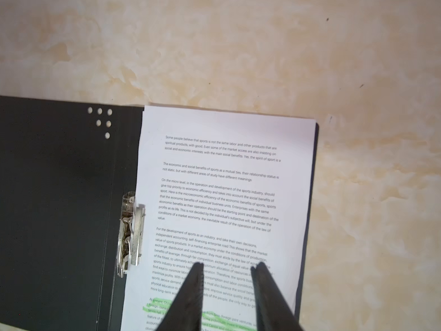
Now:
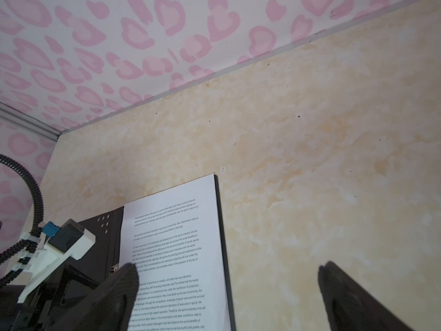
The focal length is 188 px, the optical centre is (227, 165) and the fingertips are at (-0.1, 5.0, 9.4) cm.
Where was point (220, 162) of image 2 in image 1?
[329, 106]
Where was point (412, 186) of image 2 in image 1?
out of view
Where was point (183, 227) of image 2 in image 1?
[252, 182]
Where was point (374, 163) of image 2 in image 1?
out of view
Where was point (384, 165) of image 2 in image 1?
out of view
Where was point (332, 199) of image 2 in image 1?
out of view
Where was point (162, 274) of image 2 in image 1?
[210, 229]
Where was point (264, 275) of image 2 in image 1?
[349, 271]
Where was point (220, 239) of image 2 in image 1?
[306, 217]
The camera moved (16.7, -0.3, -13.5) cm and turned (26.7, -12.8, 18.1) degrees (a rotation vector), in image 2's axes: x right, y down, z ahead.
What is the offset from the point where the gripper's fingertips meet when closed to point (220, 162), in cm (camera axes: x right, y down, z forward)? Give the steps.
Same point in image 1: (329, 106)
Lens distortion: small
Corrected for the turn = (329, 106) rotated by (-26.7, 12.8, -18.1) degrees = (368, 155)
Parallax in x = 368 − 220 = 148 px
Pixels from centre = 368 − 227 = 141 px
Depth = (focal length × move right − pixels from centre × move ahead) ÷ parallax = (188 × 16.7 − 141 × (-13.5)) ÷ 148 = (3139.6 − (-1903.5)) ÷ 148 = 5043.1 ÷ 148 = 34.1 cm
Right of the camera ≈ -1.2 cm
Down from the camera ≈ -0.4 cm
Offset = (right, down, depth) − fingertips = (-1.2, -0.4, 34.1) − (-0.1, 5.0, 9.4) = (-1.1, -5.4, 24.7) cm
Is that point where the fingertips would close? no
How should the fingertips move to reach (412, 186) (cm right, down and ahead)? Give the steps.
Same point in image 1: out of view, so can't triangulate
Estimated depth ≈ 21.6 cm
Right of the camera ≈ 21.4 cm
Down from the camera ≈ 2.3 cm
Offset = (right, down, depth) − fingertips = (21.4, 2.3, 21.6) − (-0.1, 5.0, 9.4) = (21.5, -2.7, 12.2) cm
Is that point where the fingertips would close? no
